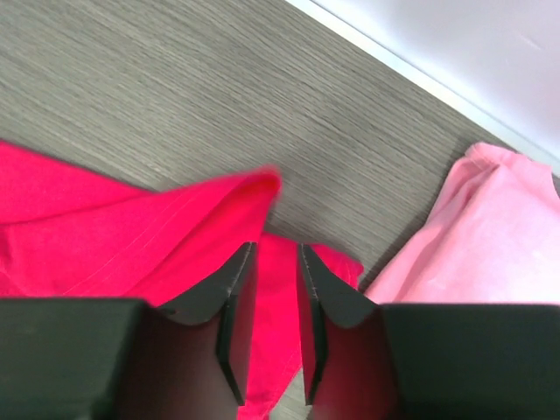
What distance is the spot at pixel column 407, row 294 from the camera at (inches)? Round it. 8 in
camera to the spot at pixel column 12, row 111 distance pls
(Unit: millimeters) 224 mm
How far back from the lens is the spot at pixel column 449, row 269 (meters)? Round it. 0.20 m
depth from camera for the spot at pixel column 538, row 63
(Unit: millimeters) 205 mm
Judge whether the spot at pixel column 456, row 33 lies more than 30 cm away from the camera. No
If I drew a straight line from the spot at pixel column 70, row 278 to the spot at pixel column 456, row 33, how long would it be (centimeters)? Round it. 29 cm
